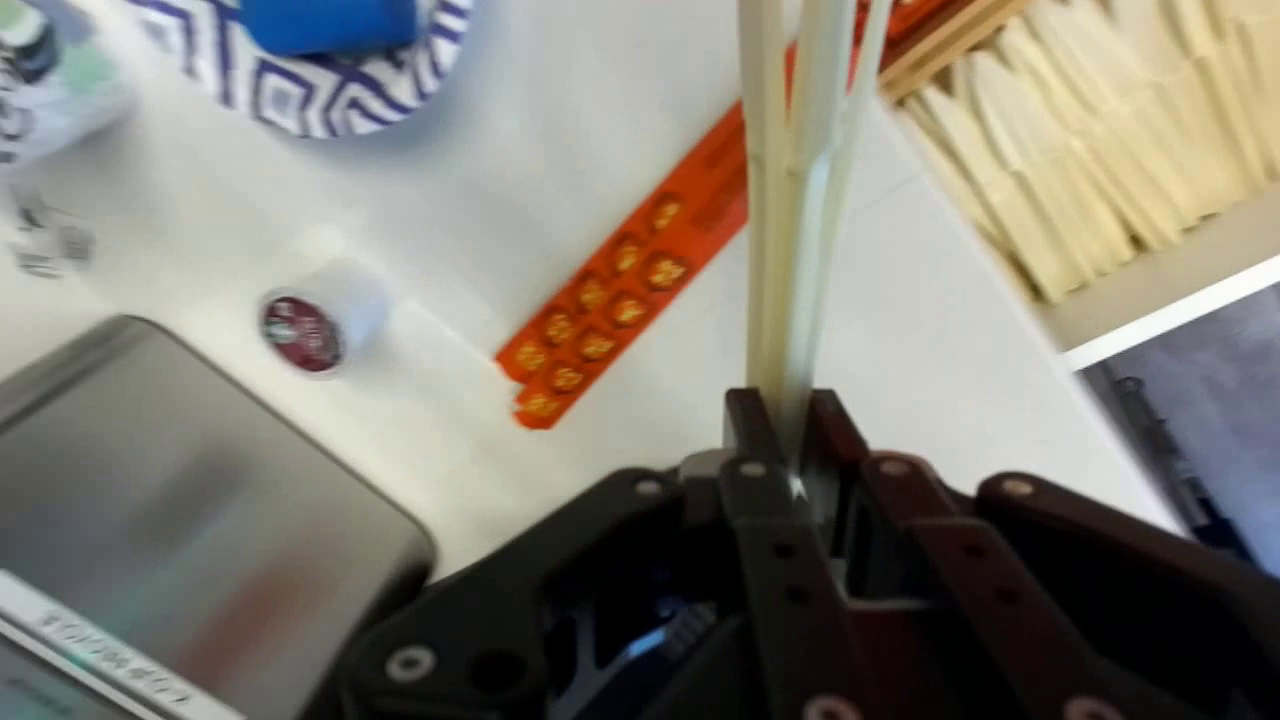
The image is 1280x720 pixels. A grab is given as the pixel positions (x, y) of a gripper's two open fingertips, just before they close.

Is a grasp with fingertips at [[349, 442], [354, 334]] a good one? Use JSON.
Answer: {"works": false, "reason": "finger_hits_object"}

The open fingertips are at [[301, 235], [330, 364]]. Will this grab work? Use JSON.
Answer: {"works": true}

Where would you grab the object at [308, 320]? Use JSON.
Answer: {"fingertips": [[283, 253], [385, 356]]}

